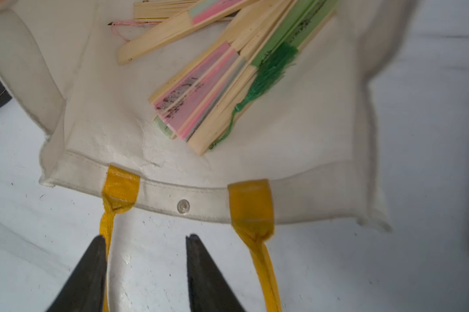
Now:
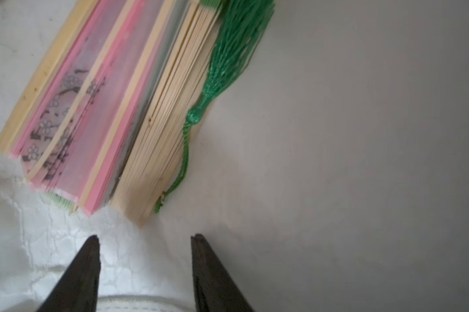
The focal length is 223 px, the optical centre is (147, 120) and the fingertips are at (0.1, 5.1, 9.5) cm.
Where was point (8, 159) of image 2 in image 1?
[151, 107]
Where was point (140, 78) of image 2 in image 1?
[219, 86]
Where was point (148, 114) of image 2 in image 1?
[218, 101]
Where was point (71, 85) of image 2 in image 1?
[188, 83]
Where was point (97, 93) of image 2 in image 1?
[199, 87]
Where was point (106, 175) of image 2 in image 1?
[192, 121]
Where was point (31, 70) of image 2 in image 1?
[173, 73]
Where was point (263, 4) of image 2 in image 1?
[277, 69]
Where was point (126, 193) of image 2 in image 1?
[195, 136]
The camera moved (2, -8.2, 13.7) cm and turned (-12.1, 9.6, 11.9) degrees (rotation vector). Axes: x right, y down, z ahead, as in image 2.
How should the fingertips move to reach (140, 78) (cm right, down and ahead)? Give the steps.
In image 1: (219, 86)
Lens distortion: small, but non-square pixels can throw off triangulation
Depth by eye ~ 10.4 cm
Right of the camera = (x - centre x) * depth / focal length = (140 - 147) * 10.4 / 223 = -0.3 cm
Down from the camera = (y - centre y) * depth / focal length = (78 - 120) * 10.4 / 223 = -2.0 cm
From the fingertips = (right, down, depth) - fingertips = (-0.3, -2.0, 10.4) - (0.1, 5.1, 9.5) = (-0.4, -7.1, 0.9) cm
Between the fingers? no
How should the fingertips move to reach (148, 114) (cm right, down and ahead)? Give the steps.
In image 1: (218, 101)
Lens distortion: small
Corrected for the turn = (218, 101) rotated by (12.1, -9.6, -11.9) degrees = (171, 43)
Parallax in y = 43 - 114 = -71 px
Pixels from centre = 43 - 120 = -77 px
Depth = (focal length * move down - pixels from centre * move ahead) / parallax = (223 * (-8.2) - (-77) * 13.7) / (-71) = (-1828.6 - (-1054.9)) / (-71) = -773.7 / (-71) = 10.9 cm
Right of the camera = (x - centre x) * depth / focal length = (148 - 147) * 10.9 / 223 = 0.0 cm
Down from the camera = (y - centre y) * depth / focal length = (114 - 120) * 10.9 / 223 = -0.3 cm
From the fingertips = (right, down, depth) - fingertips = (0.0, -0.3, 10.9) - (0.1, 5.1, 9.5) = (-0.1, -5.4, 1.4) cm
Between the fingers? no
